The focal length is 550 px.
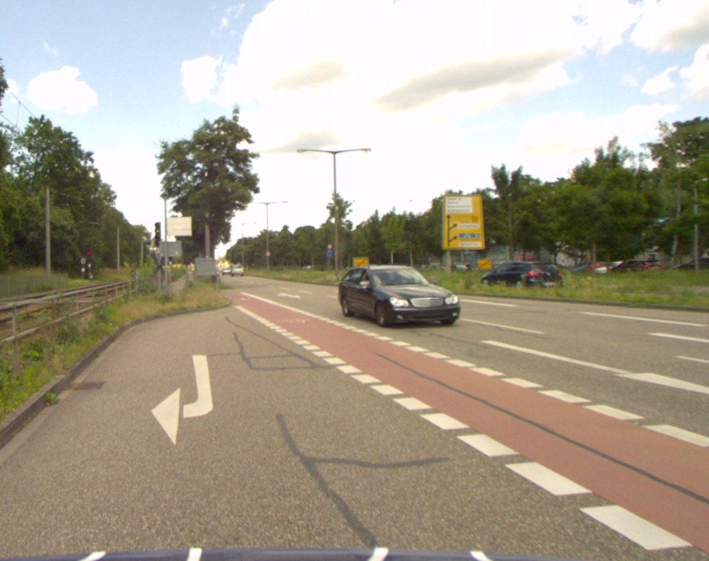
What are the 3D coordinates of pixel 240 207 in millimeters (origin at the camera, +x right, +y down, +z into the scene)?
(-9113, -5746, 42450)

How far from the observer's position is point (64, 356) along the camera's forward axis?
7448 millimetres

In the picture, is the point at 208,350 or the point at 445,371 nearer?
the point at 445,371

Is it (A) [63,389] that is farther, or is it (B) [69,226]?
(B) [69,226]

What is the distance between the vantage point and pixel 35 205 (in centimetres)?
4815

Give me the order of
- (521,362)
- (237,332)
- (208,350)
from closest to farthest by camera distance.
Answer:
(521,362) < (208,350) < (237,332)

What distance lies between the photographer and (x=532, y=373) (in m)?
8.74

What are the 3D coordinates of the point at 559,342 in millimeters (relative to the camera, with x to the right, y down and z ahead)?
(3553, 1152, 11805)

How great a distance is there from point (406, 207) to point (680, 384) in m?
60.2

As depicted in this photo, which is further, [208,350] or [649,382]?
[208,350]

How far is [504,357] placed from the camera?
10.1 metres

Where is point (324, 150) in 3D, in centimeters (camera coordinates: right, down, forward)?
(-268, -977, 4214)

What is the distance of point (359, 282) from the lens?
610 inches

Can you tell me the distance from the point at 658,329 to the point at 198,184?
31381mm

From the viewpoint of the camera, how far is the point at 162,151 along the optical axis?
38.6 m

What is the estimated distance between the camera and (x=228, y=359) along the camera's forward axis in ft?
31.7

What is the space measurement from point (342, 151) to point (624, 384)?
3637cm

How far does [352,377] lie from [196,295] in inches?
575

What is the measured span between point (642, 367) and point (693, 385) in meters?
1.17

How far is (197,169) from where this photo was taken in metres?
38.7

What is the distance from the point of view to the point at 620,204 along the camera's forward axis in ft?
124

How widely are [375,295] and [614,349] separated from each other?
5.08 m

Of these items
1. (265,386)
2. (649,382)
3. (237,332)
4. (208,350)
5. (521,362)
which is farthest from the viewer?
(237,332)
